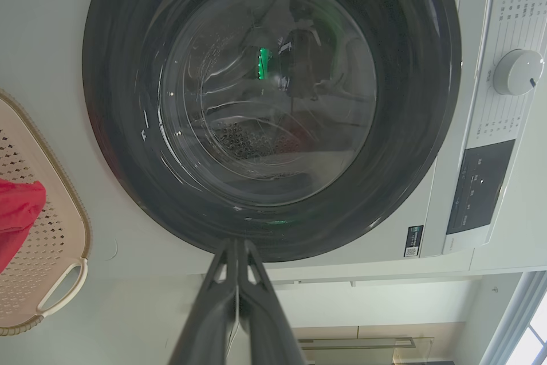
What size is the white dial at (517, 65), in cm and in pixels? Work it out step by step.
Real size: about 5.2 cm
Edge pixels: (513, 95), (521, 48)
Size in pixels = sqrt((521 - 513)^2 + (95 - 48)^2) = 48 px
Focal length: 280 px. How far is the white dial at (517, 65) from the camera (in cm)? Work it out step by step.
Depth = focal length * real size / size in pixels = 280 * 5.2 / 48 = 30.3 cm
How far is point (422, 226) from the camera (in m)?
0.418
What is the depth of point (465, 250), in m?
0.447
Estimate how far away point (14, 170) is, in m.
0.389
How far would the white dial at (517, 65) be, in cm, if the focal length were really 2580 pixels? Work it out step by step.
Depth = focal length * real size / size in pixels = 2580 * 5.2 / 48 = 279.5 cm
